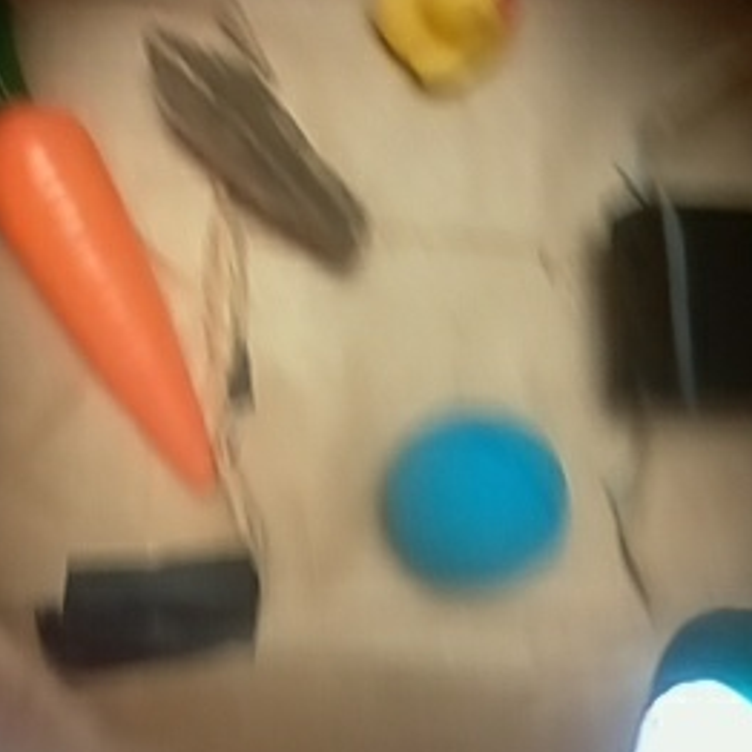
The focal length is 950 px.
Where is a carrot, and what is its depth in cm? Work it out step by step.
Location: (44, 179)
Opposite edges: (23, 267), (128, 214)
Span in the image = √((128 − 23)² + (267 − 214)²) = 118 px
True span ≈ 2.7 cm
Distance from the camera = focal length × true span / span in the image = 950 × 2.7 / 118 = 21.7 cm
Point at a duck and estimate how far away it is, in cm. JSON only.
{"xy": [446, 7], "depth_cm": 22.0}
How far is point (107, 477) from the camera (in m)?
0.235
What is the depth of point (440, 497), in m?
0.204
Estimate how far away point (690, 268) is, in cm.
20.3
